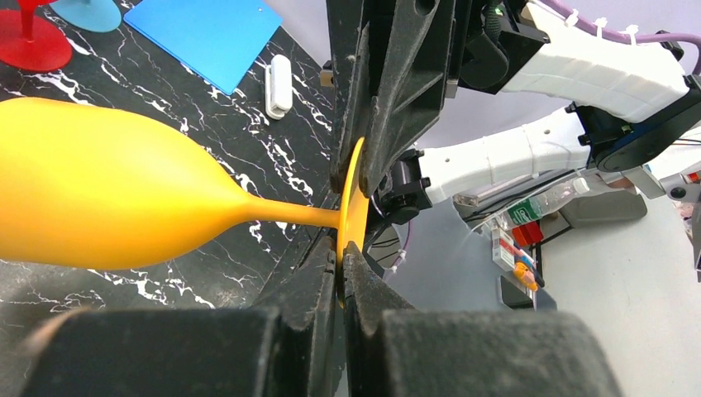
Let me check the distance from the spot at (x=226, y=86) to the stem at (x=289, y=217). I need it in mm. About 430 mm.
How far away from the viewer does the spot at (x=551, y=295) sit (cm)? About 257.7 cm.
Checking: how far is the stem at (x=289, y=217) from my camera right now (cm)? About 15.9 cm.
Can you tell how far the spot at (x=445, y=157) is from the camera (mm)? About 467 mm.
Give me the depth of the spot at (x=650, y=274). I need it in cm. About 219.8 cm.
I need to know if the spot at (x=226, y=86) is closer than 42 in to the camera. Yes.
